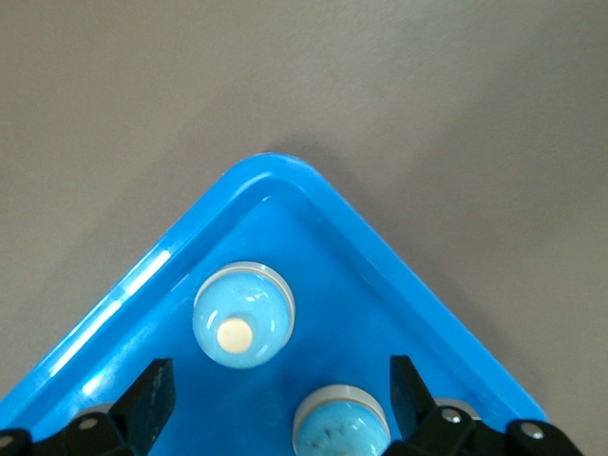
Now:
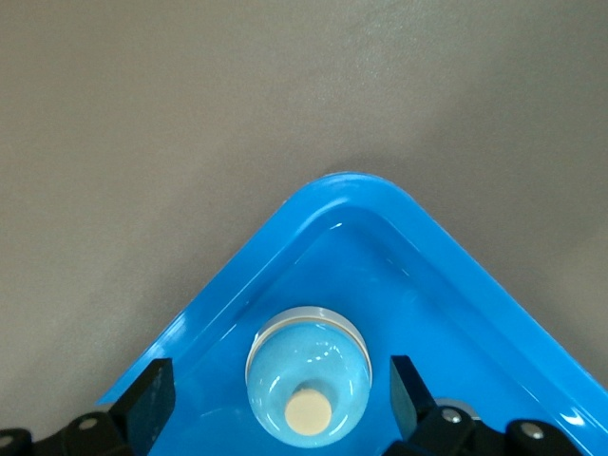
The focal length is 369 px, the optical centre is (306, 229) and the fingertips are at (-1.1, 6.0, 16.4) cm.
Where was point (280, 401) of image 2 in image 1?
[215, 327]
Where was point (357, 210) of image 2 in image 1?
[281, 184]
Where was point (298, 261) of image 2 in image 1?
[240, 225]
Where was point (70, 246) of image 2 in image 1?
[55, 207]
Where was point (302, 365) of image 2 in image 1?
[235, 302]
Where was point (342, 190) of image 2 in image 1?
[266, 166]
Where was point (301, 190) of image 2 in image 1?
[236, 165]
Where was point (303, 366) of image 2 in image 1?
[235, 302]
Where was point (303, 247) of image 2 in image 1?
[242, 213]
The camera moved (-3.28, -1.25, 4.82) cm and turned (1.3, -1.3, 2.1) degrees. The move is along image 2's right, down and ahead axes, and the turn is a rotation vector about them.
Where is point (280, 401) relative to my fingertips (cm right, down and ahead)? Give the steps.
Same point in image 1: (215, 327)
Lens distortion: small
Corrected for the turn = (215, 327) rotated by (-1.3, 1.3, -2.1) degrees = (227, 339)
Shift in y = 339 - 401 = -62 px
Pixels from centre = 339 - 229 = 110 px
Depth = (focal length * move down - pixels from centre * move ahead) / shift = (369 * (-1.25) - 110 * 4.82) / (-62) = (-461.25 - 530.2) / (-62) = -991.45 / (-62) = 16.0 cm
Right of the camera = (x - centre x) * depth / focal length = (280 - 306) * 16.0 / 369 = -1.1 cm
Down from the camera = (y - centre y) * depth / focal length = (401 - 229) * 16.0 / 369 = 7.5 cm
Offset = (right, down, depth) - fingertips = (-1.1, 7.5, 16.0) - (-1.1, 6.0, 16.4) = (0.0, 1.5, -0.4) cm
Would closing now pinch that exact spot? maybe
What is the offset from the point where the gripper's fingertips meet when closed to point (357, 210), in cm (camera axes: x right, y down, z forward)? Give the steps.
Same point in image 1: (281, 184)
Lens distortion: small
Corrected for the turn = (281, 184) rotated by (-1.3, 1.3, -2.1) degrees = (288, 193)
Shift in x = 288 - 357 = -69 px
Pixels from centre = 288 - 306 = -18 px
Depth = (focal length * move right - pixels from centre * move ahead) / shift = (369 * (-3.28) - (-18) * 4.82) / (-69) = (-1210.32 - (-86.76)) / (-69) = -1123.56 / (-69) = 16.3 cm
Right of the camera = (x - centre x) * depth / focal length = (357 - 306) * 16.3 / 369 = 2.3 cm
Down from the camera = (y - centre y) * depth / focal length = (210 - 229) * 16.3 / 369 = -0.8 cm
Offset = (right, down, depth) - fingertips = (2.3, -0.8, 16.3) - (-1.1, 6.0, 16.4) = (3.4, -6.8, -0.1) cm
Would closing now pinch that exact spot? no
